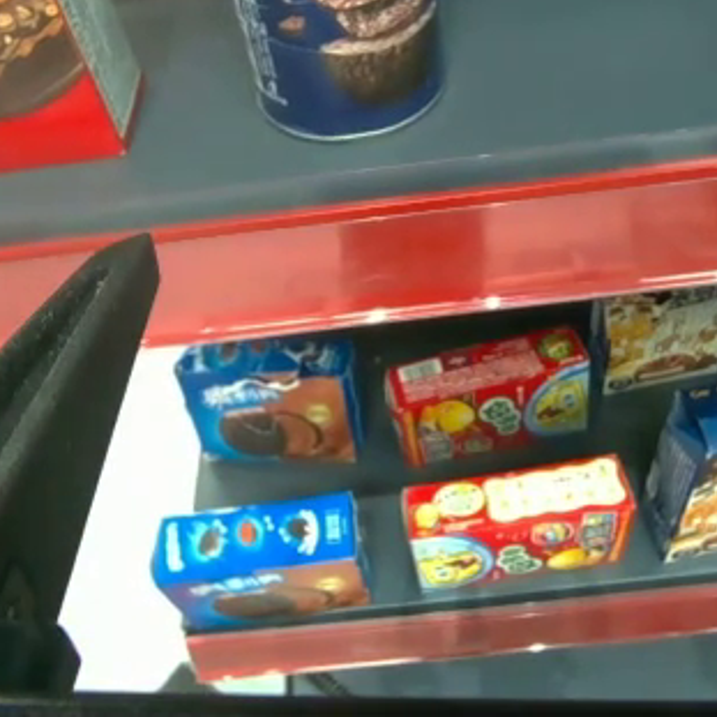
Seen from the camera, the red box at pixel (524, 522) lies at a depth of 17 in.
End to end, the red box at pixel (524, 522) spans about 5 in.
